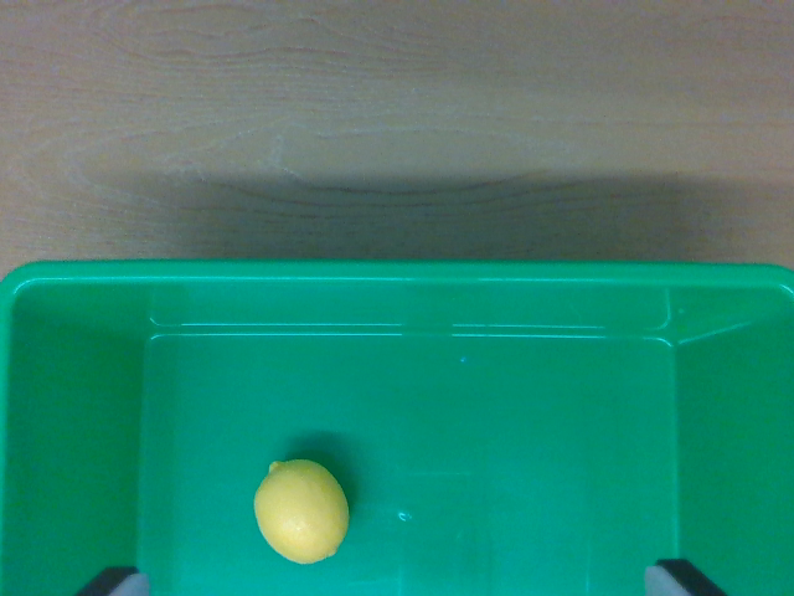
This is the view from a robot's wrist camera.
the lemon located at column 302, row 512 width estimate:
55 mm
